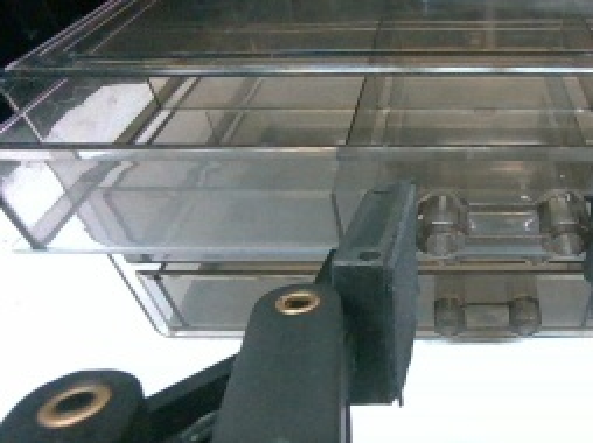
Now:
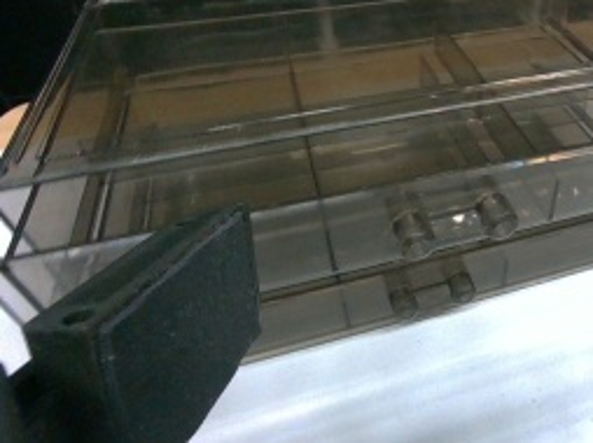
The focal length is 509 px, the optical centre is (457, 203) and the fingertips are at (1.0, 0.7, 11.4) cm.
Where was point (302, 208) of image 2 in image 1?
[314, 153]
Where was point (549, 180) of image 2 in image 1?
out of view
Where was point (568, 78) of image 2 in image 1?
out of view
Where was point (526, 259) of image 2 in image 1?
out of view
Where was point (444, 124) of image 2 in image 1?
[544, 111]
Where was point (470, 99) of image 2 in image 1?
[571, 64]
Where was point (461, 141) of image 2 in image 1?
[560, 133]
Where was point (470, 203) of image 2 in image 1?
[533, 200]
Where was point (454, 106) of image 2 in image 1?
[548, 68]
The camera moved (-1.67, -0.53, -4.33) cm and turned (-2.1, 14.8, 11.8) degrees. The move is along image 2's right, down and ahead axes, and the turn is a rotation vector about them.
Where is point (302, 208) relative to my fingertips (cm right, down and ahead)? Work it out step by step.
Match in image 1: (314, 153)
Lens distortion: small
Without the rotation = (314, 153) rotated by (2.1, -14.8, -11.8) degrees = (147, 176)
Parallax in x = 147 - 302 = -155 px
Pixels from centre = 147 - 457 = -310 px
Depth = (focal length × move right - pixels from centre × move ahead) / parallax = (509 × (-1.67) - (-310) × (-4.33)) / (-155) = (-850.03 - 1342.3) / (-155) = -2192.33 / (-155) = 14.1 cm
Right of the camera = (x - centre x) × depth / focal length = (302 - 457) × 14.1 / 509 = -4.3 cm
Down from the camera = (y - centre y) × depth / focal length = (208 - 203) × 14.1 / 509 = 0.1 cm
Offset = (right, down, depth) - fingertips = (-4.3, 0.1, 14.1) - (1.0, 0.7, 11.4) = (-5.3, -0.6, 2.7) cm
Between the fingers? no
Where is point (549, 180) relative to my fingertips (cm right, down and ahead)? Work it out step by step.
Match in image 1: out of view, so can't triangulate
Depth ≈ 16.4 cm
Right of the camera = (x - centre x) × depth / focal length = (549 - 457) × 16.4 / 509 = 3.0 cm
Down from the camera = (y - centre y) × depth / focal length = (180 - 203) × 16.4 / 509 = -0.7 cm
Offset = (right, down, depth) - fingertips = (3.0, -0.7, 16.4) - (1.0, 0.7, 11.4) = (2.0, -1.4, 5.0) cm
Between the fingers? no
